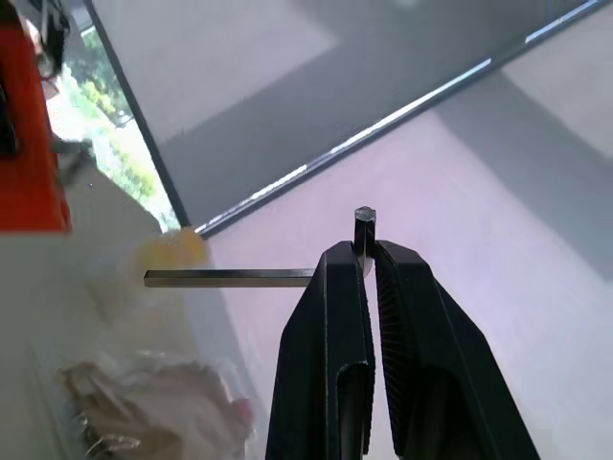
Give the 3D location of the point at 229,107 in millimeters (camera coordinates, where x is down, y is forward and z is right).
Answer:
(-300, 925, -181)

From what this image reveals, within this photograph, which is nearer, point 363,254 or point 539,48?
point 363,254

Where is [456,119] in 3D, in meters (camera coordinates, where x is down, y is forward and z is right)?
(-0.247, 0.841, 0.344)

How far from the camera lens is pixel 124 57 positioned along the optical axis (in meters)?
1.011

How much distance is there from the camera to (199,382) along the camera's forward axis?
18.62 inches

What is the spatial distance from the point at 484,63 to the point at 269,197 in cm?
59.2

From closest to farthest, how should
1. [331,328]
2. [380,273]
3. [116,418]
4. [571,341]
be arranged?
[331,328], [380,273], [116,418], [571,341]

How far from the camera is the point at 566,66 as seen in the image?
83.2 centimetres

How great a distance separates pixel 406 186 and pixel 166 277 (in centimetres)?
75.0

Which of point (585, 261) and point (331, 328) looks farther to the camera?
point (585, 261)

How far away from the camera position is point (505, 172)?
78.1 centimetres

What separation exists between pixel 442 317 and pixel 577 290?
0.737 metres

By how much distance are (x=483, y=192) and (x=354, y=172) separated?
0.883 feet

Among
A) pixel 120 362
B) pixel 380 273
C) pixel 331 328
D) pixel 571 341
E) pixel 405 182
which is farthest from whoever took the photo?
pixel 405 182

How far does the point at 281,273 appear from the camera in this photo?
0.113m

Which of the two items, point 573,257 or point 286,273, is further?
point 573,257

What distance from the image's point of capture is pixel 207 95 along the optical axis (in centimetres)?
94.3

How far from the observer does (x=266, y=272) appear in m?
0.114

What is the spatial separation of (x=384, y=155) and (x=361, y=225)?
770mm

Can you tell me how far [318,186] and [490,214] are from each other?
360 mm

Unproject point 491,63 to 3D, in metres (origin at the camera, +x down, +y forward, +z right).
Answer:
(-0.385, 0.866, 0.438)

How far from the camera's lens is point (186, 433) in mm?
348

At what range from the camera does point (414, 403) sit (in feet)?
0.208
